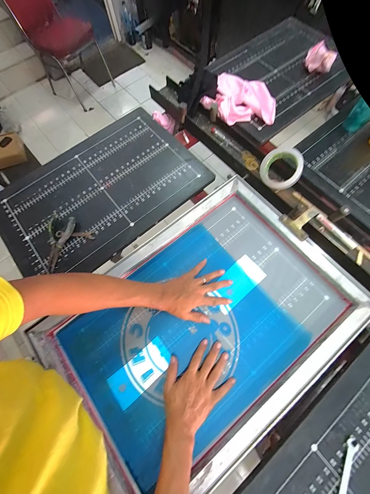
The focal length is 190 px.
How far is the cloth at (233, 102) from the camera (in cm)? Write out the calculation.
Endpoints: (200, 99), (275, 117)
Actual span ≈ 25.7 cm
Span in the image = √((275 − 200)² + (117 − 99)²) = 77 px
Depth = focal length × actual span / span in the image = 190 × 25.7 / 77 = 63.4 cm
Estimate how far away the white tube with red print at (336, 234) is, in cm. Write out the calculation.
Endpoints: (317, 215), (354, 248)
Actual span ≈ 13.1 cm
Span in the image = √((354 − 317)² + (248 − 215)²) = 50 px
Depth = focal length × actual span / span in the image = 190 × 13.1 / 50 = 49.8 cm
